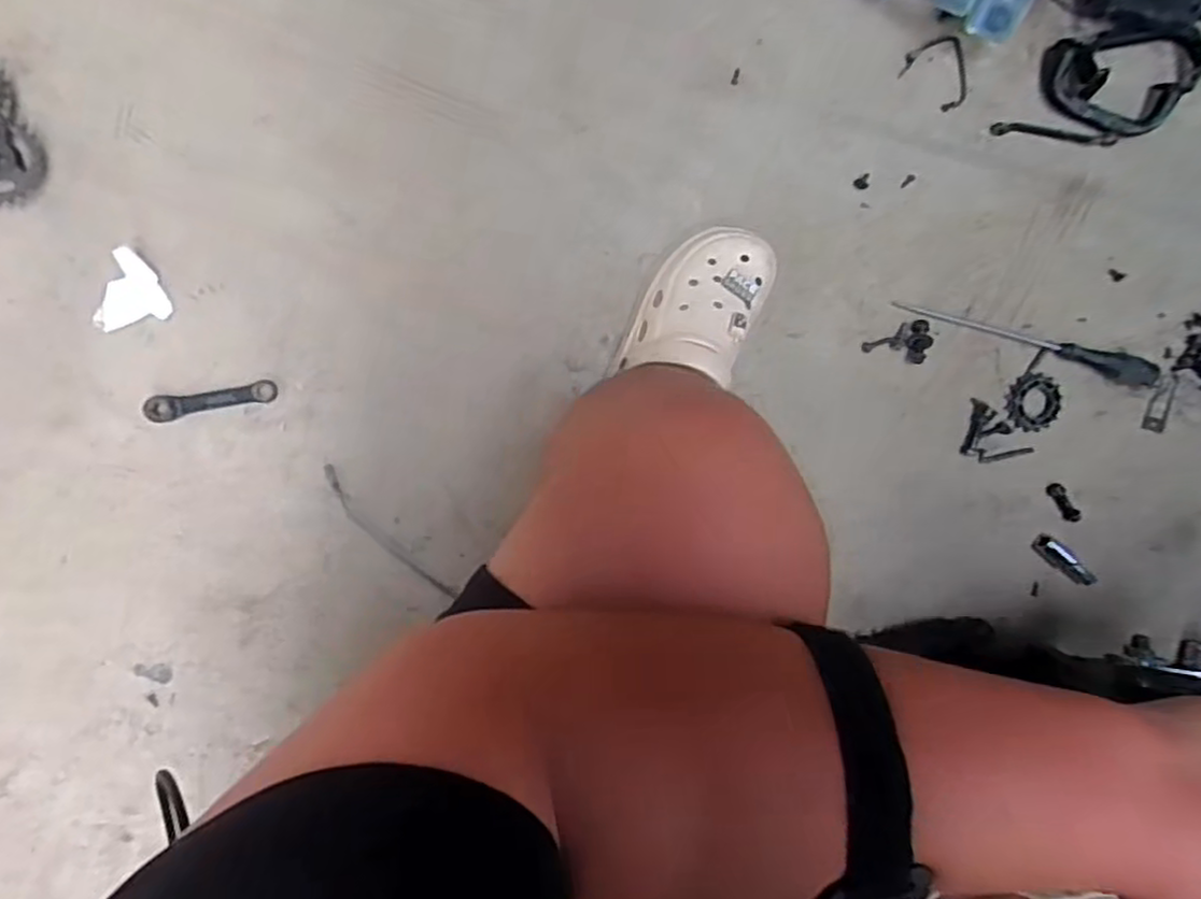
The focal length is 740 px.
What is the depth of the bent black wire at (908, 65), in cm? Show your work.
Opposite edges: (945, 35), (944, 112)
Actual span across the view ≈ 8.3 cm
Span in the image = √((945 − 944)² + (112 − 35)²) = 77 px
Depth = focal length × actual span ÷ span in the image = 740 × 8.3 ÷ 77 = 79.8 cm
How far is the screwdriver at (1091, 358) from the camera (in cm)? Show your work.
Opposite edges: (894, 302), (1158, 381)
Actual span across the view ≈ 30.1 cm
Span in the image = √((1158 − 894)² + (381 − 302)²) = 276 px
Depth = focal length × actual span ÷ span in the image = 740 × 30.1 ÷ 276 = 80.7 cm
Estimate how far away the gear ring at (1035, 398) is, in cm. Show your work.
Opposite edges: (1033, 372), (1033, 432)
Actual span across the view ≈ 6.8 cm
Span in the image = 432 − 372 = 60 px
Depth = focal length × actual span ÷ span in the image = 740 × 6.8 ÷ 60 = 83.9 cm
